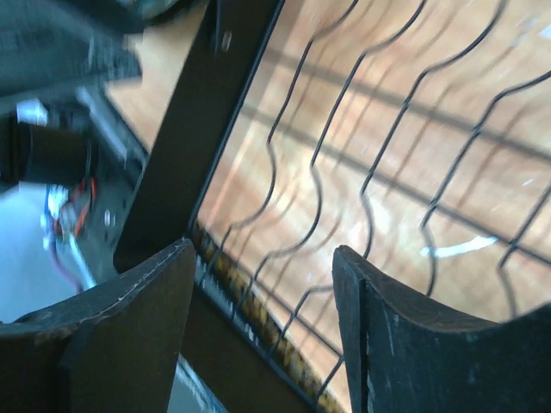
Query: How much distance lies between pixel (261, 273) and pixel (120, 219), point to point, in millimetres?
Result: 159 millimetres.
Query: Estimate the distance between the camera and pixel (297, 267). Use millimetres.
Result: 234 millimetres.
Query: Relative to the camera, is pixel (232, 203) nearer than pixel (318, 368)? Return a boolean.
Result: False
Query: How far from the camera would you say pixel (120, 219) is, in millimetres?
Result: 334 millimetres.
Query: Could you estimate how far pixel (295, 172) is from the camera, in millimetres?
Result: 239 millimetres.
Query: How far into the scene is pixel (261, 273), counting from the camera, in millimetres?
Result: 250 millimetres.
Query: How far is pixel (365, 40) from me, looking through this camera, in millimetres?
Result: 216 millimetres.
